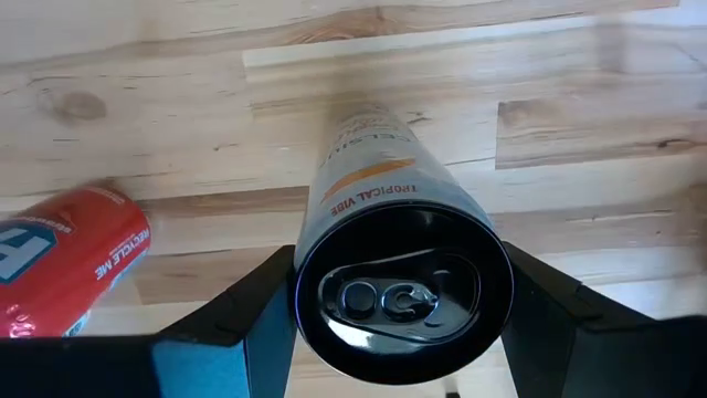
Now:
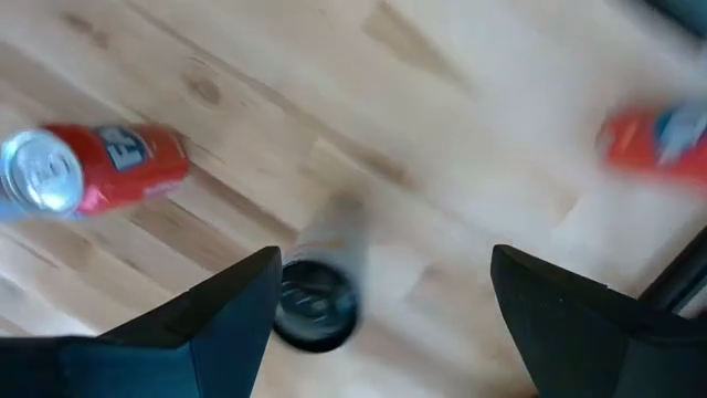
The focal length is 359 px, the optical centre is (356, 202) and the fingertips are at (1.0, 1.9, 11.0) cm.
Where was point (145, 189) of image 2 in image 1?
[98, 271]
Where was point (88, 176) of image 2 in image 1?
out of view
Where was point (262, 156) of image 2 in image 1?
[203, 131]
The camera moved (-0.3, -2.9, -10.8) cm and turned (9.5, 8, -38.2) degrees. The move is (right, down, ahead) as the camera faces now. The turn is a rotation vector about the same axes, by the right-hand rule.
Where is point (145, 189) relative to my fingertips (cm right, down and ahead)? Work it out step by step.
In image 1: (98, 271)
Lens distortion: small
With the camera's turn undone = (98, 271) rotated by (-9.5, -8, 38.2) degrees = (9, 124)
Disparity in x = 9 - 145 = -136 px
Pixels from centre = 9 - 356 = -347 px
Depth = (focal length · move right - pixels from centre · move ahead) / disparity = (359 · (-0.3) - (-347) · (-10.8)) / (-136) = (-107.7 - 3747.6) / (-136) = -3855.3 / (-136) = 28.3 cm
Right of the camera = (x - centre x) · depth / focal length = (145 - 356) · 28.3 / 359 = -16.6 cm
Down from the camera = (y - centre y) · depth / focal length = (189 - 202) · 28.3 / 359 = -1.0 cm
From the fingertips = (right, down, depth) - fingertips = (-16.6, -1.0, 28.3) - (1.0, 1.9, 11.0) = (-17.6, -2.9, 17.3) cm
Between the fingers? no
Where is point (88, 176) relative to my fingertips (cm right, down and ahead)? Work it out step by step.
In image 1: out of view, so can't triangulate
Estimated depth ≈ 22.3 cm
Right of the camera ≈ -16.8 cm
Down from the camera ≈ -1.6 cm
From the fingertips = (right, down, depth) - fingertips = (-16.8, -1.6, 22.3) - (1.0, 1.9, 11.0) = (-17.8, -3.5, 11.3) cm
Between the fingers? no
